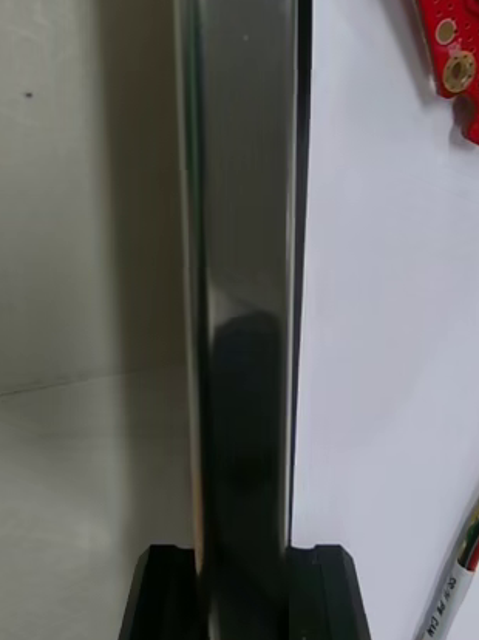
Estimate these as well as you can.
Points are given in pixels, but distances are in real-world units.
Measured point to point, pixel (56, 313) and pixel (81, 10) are 4.4 cm apart.
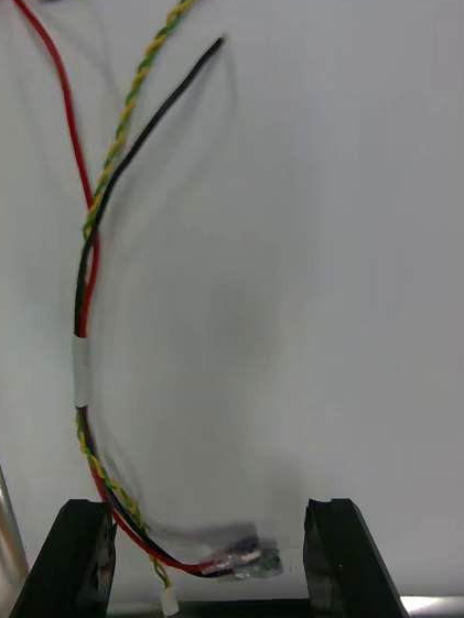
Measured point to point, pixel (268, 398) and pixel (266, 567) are 6.3 cm apart.
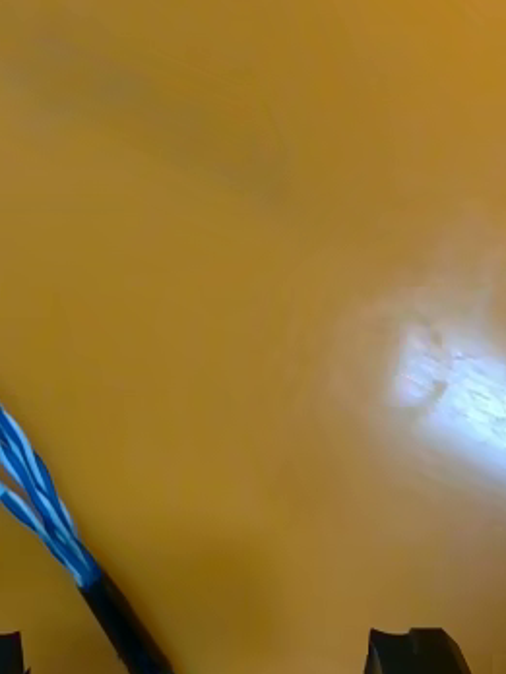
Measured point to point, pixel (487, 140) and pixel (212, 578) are 8.8 cm apart.
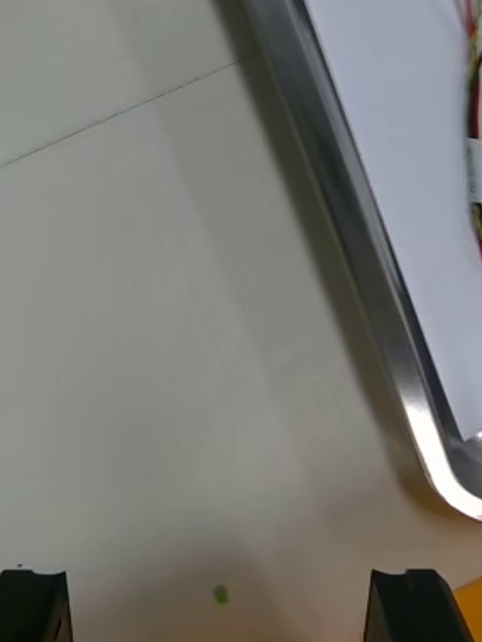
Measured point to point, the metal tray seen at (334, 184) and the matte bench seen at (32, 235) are 10.9 cm apart.
